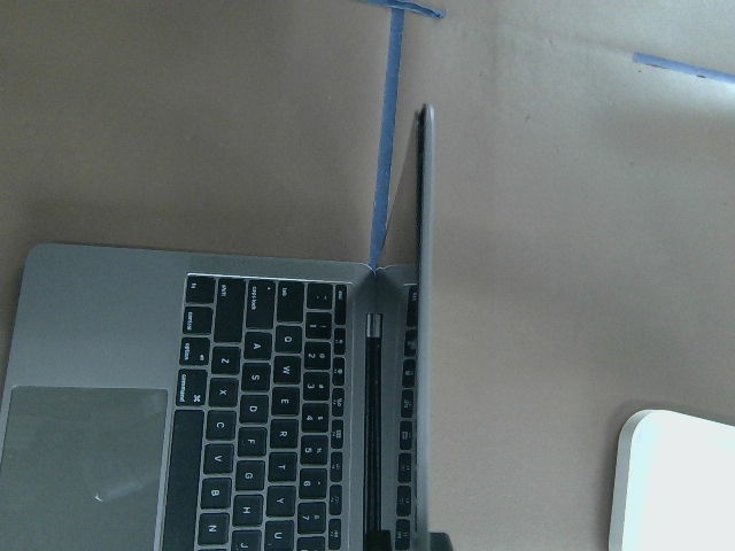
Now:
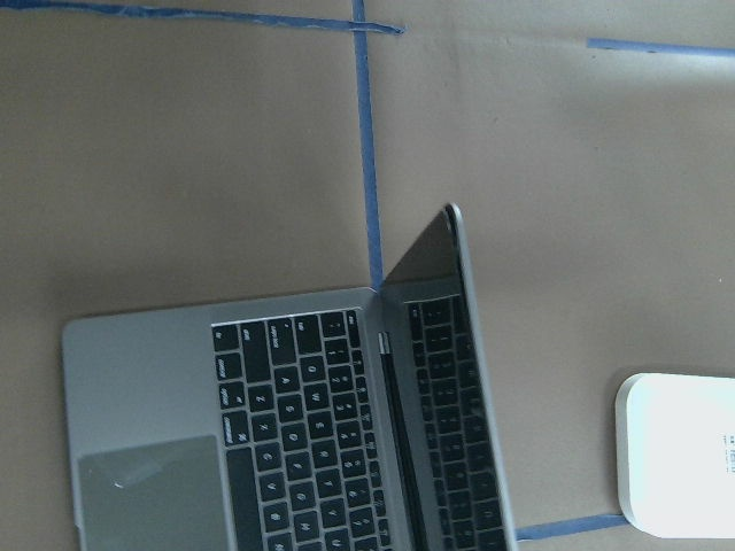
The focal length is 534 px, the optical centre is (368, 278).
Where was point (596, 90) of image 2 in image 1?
[639, 106]
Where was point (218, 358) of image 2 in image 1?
[188, 310]
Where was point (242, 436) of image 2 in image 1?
[197, 398]
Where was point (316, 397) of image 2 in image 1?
[286, 370]
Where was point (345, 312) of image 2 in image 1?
[335, 286]
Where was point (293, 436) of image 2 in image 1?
[253, 408]
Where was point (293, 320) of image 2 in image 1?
[277, 284]
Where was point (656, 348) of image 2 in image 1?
[672, 386]
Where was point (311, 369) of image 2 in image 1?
[287, 339]
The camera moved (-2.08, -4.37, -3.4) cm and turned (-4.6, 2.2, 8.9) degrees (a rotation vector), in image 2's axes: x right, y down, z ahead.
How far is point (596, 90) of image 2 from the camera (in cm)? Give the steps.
Match in image 1: (639, 106)
Lens distortion: small
Without the rotation = (639, 106) rotated by (4.6, -2.2, -8.9) degrees = (589, 22)
Disparity in y = 22 − 90 = -68 px
Pixels from centre = 22 − 278 = -256 px
Depth = (focal length × move down − pixels from centre × move ahead) / disparity = (534 × (-4.37) − (-256) × (-3.4)) / (-68) = (-2333.58 − 870.4) / (-68) = -3203.98 / (-68) = 47.1 cm
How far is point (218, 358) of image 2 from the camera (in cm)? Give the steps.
Match in image 1: (188, 310)
Lens distortion: small
Without the rotation = (188, 310) rotated by (4.6, -2.2, -8.9) degrees = (170, 297)
Disparity in y = 297 − 358 = -61 px
Pixels from centre = 297 − 278 = 19 px
Depth = (focal length × move down − pixels from centre × move ahead) / disparity = (534 × (-4.37) − 19 × (-3.4)) / (-61) = (-2333.58 − (-64.6)) / (-61) = -2268.98 / (-61) = 37.2 cm
